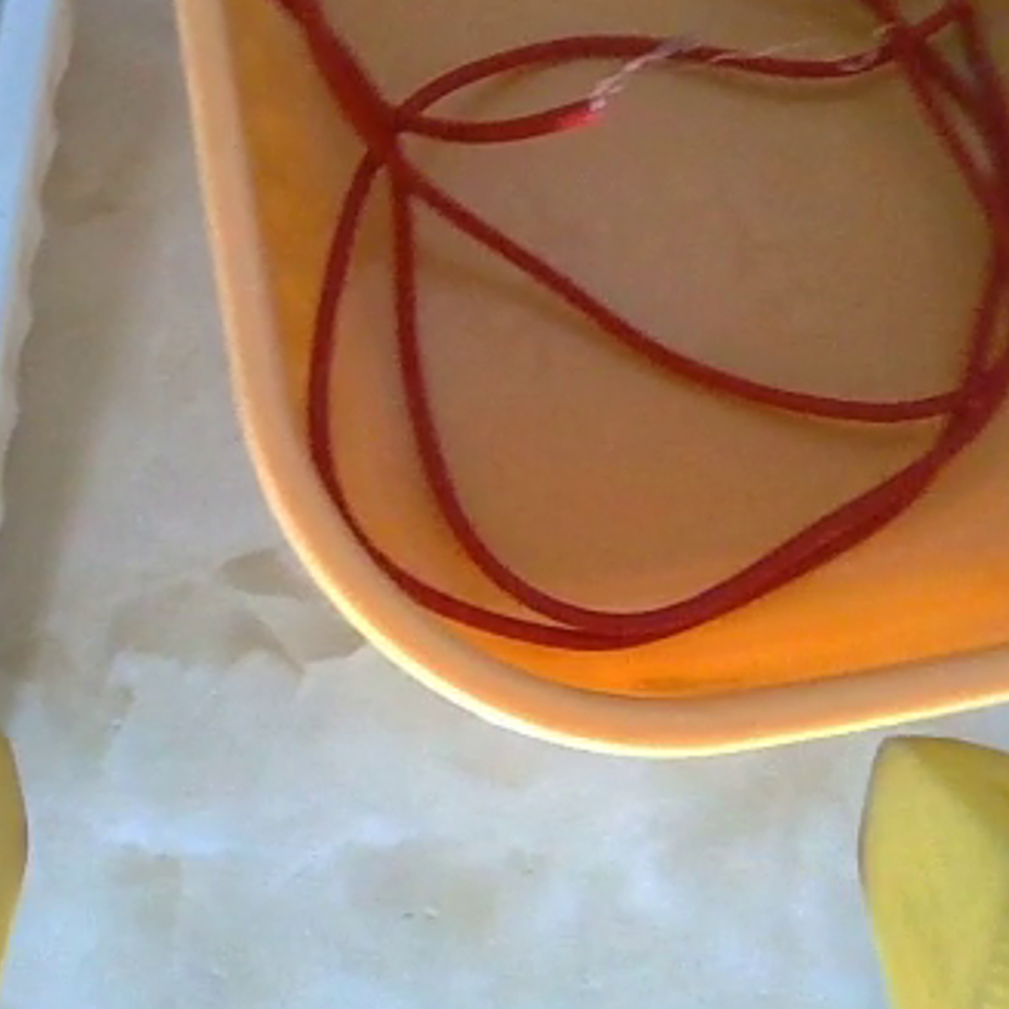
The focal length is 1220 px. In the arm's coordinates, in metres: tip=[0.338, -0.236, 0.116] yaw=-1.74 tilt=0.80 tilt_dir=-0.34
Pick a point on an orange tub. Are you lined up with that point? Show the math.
Orange tub: pixel (393, 637)
Going straight down, the gripper lands at: (329, 782)
Offset right in the image ≈ 0.000 m
Offset up in the image ≈ 0.015 m
Image right, in the arm's axes = (cos(yaw), sin(yaw)) = (cos(-1.74), sin(-1.74)) = (-0.168, -0.986)
Image up, in the arm's axes = (-sin(yaw), cos(yaw)) = (0.986, -0.168)
Move = offset right * image right + offset up * image up = 0.000 * (-0.168, -0.986) + 0.015 * (0.986, -0.168) = (0.015, -0.003) m
Target = tip + move = (0.338, -0.236) + (0.015, -0.003) = (0.353, -0.239) m
Length of the move = sqrt(0.015^2 + (-0.003)^2) = 0.015 m
Lined up (within 0.02 m)? 0.015 < 0.02, so yes
